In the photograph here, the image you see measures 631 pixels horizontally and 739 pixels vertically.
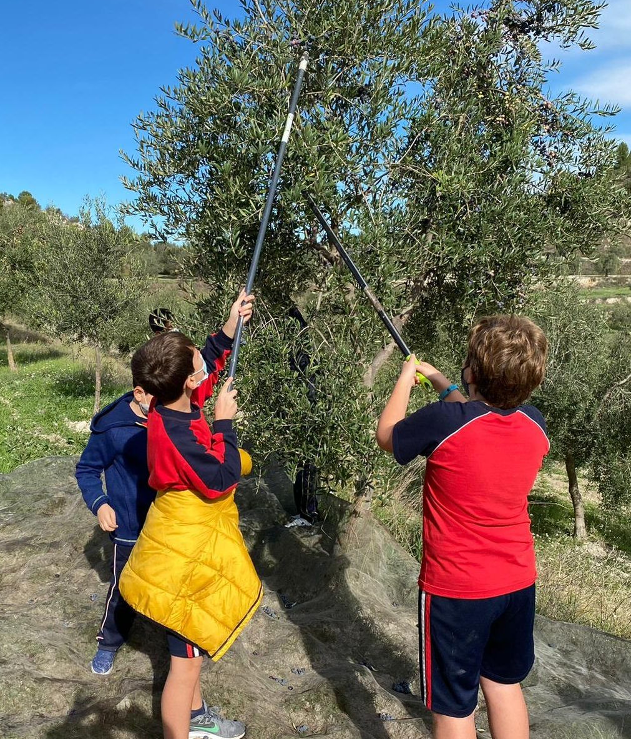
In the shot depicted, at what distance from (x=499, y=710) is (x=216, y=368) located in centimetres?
269

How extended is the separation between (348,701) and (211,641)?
1.48m

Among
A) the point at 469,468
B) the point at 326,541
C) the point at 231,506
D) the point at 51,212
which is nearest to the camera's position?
the point at 469,468

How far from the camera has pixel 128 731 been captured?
10.8 ft

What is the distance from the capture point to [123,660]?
4031 millimetres

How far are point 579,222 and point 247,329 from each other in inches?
134

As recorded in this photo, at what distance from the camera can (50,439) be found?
1470 centimetres

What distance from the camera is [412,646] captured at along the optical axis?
16.3ft

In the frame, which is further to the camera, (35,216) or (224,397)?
(35,216)

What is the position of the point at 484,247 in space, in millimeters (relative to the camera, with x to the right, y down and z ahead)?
(1490, -1072, 4913)

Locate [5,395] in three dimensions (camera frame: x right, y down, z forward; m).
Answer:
(-11.60, 0.98, 20.89)

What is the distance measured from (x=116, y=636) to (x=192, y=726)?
983mm

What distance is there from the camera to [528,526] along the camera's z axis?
2905mm

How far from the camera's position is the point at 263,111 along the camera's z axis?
4.59m

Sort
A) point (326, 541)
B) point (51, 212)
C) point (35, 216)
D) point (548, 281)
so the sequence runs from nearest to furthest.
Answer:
point (548, 281) → point (326, 541) → point (51, 212) → point (35, 216)

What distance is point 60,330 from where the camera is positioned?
21.0 m

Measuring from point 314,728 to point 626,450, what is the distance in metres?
19.4

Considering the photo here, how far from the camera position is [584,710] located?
12.6 ft

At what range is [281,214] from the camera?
16.1ft

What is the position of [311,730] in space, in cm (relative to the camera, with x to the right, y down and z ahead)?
(-3, 238, 368)

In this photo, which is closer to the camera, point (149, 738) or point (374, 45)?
point (149, 738)

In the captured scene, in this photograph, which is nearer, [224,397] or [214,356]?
[224,397]

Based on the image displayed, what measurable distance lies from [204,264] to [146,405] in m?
1.92
